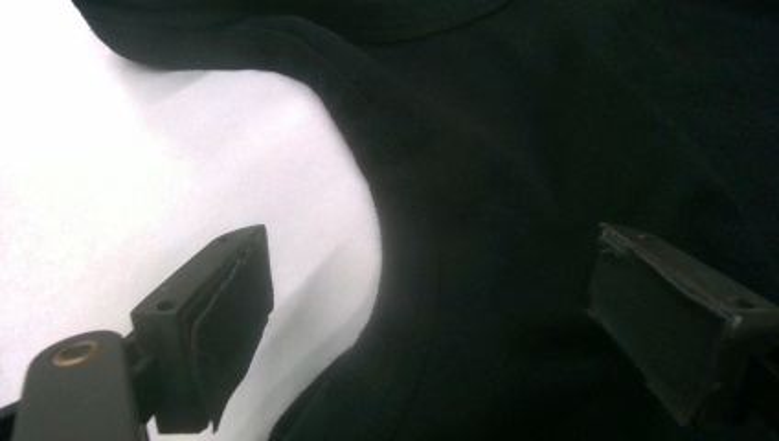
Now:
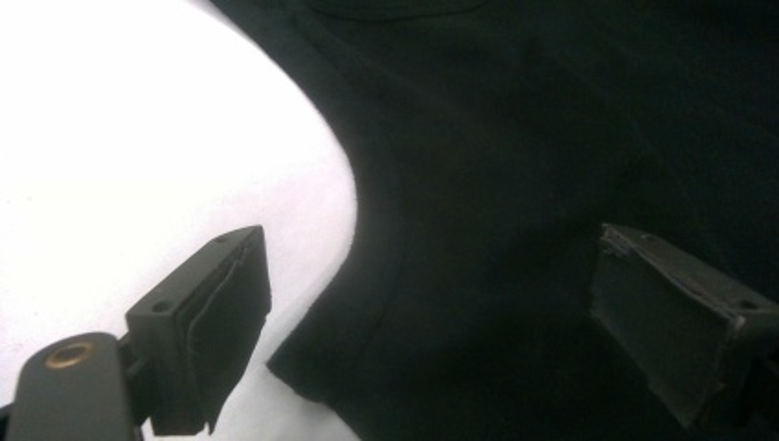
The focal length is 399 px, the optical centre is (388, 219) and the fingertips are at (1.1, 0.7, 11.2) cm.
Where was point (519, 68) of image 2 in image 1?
[544, 77]
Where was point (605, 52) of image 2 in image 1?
[643, 56]
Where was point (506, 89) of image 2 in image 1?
[530, 101]
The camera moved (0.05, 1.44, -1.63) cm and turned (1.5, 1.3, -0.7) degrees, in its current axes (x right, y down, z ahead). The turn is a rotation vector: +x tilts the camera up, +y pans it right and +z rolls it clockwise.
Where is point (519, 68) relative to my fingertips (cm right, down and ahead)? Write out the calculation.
Same point in image 1: (544, 77)
Lens distortion: small
Corrected for the turn = (544, 77) rotated by (-1.5, -1.3, 0.7) degrees = (534, 92)
Parallax in y = 92 - 68 = 24 px
Pixels from centre = 92 - 219 = -127 px
Depth = (focal length × move down - pixels from centre × move ahead) / parallax = (399 × 1.44 - (-127) × (-1.63)) / 24 = (574.56 - 207.01) / 24 = 367.55 / 24 = 15.3 cm
Right of the camera = (x - centre x) × depth / focal length = (519 - 388) × 15.3 / 399 = 5.0 cm
Down from the camera = (y - centre y) × depth / focal length = (68 - 219) × 15.3 / 399 = -5.8 cm
From the fingertips = (right, down, depth) - fingertips = (5.0, -5.8, 15.3) - (1.1, 0.7, 11.2) = (3.9, -6.5, 4.1) cm
Between the fingers? no
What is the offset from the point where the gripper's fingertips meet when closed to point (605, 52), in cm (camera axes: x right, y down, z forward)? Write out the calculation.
Same point in image 1: (643, 56)
Lens distortion: small
Corrected for the turn = (643, 56) rotated by (-1.5, -1.3, 0.7) degrees = (630, 73)
Parallax in x = 630 - 605 = 25 px
Pixels from centre = 630 - 388 = 242 px
Depth = (focal length × move right - pixels from centre × move ahead) / parallax = (399 × 0.05 - 242 × (-1.63)) / 25 = (19.95 - (-394.46)) / 25 = 414.41 / 25 = 16.6 cm
Right of the camera = (x - centre x) × depth / focal length = (605 - 388) × 16.6 / 399 = 9.0 cm
Down from the camera = (y - centre y) × depth / focal length = (52 - 219) × 16.6 / 399 = -6.9 cm
From the fingertips = (right, down, depth) - fingertips = (9.0, -6.9, 16.6) - (1.1, 0.7, 11.2) = (7.9, -7.6, 5.4) cm
Between the fingers? no
